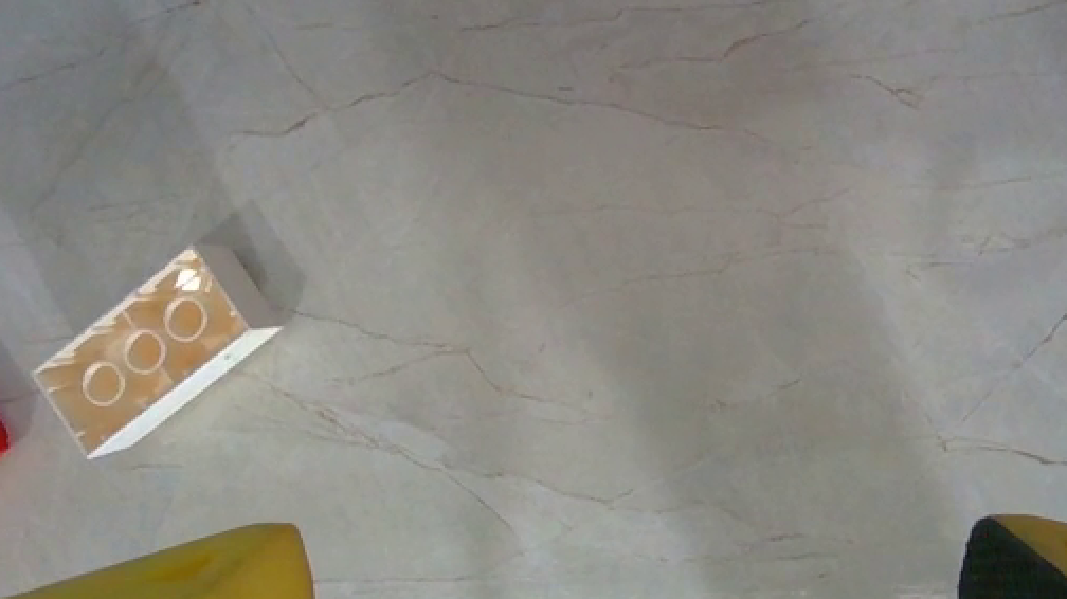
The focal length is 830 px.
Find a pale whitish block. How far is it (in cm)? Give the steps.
Location: (197, 318)
Edges: (66, 423), (248, 277)
Size in the image = √((248 − 66)² + (423 − 277)²) = 233 px
Actual size ≈ 6.7 cm
Depth = focal length × actual size / size in the image = 830 × 6.7 / 233 = 23.9 cm
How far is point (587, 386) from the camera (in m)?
0.251
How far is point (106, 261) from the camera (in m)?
0.268
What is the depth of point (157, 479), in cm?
26.4
